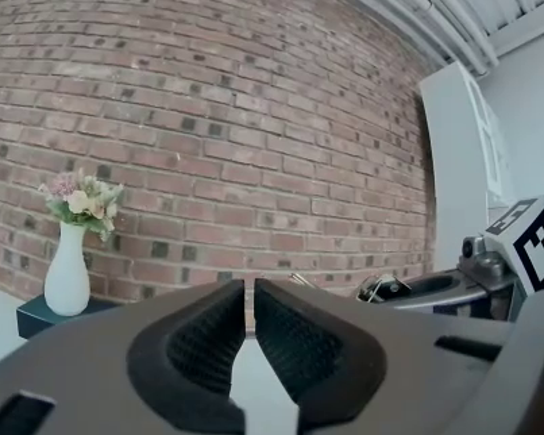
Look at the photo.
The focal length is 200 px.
Operator: The spot at pixel (323, 130) or the spot at pixel (400, 274), which one's closer?
Robot: The spot at pixel (323, 130) is closest.
Operator: The spot at pixel (134, 172) or the spot at pixel (290, 33), which one's closer?
Robot: The spot at pixel (134, 172) is closest.
Operator: distance from camera to the spot at pixel (139, 18)?
Robot: The depth is 425 mm.
Operator: Give me the depth of the spot at pixel (192, 239).
Robot: The depth is 532 mm.
Operator: Report the point-to-point distance between the spot at pixel (400, 274) and the spot at pixel (134, 172).
Robot: Around 1111 mm.
Operator: what is distance between the spot at pixel (139, 18) and the spot at pixel (323, 130)
Robot: 816 mm or so.
